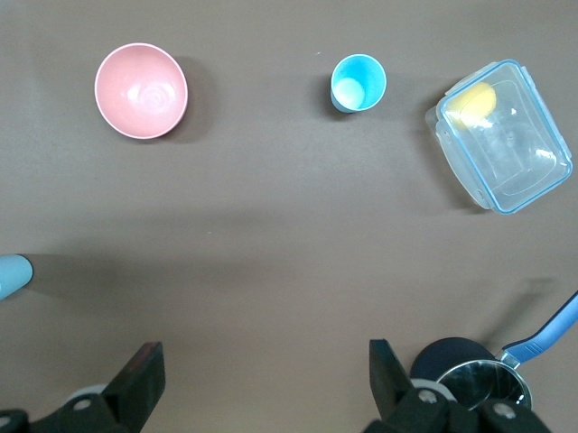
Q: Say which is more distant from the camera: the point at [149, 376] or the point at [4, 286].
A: point at [4, 286]
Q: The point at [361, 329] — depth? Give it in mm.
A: 613
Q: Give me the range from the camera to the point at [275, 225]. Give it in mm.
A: 585
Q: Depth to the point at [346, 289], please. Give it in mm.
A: 602
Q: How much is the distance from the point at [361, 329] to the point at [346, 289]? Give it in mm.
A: 80
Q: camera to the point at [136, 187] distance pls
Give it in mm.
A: 572
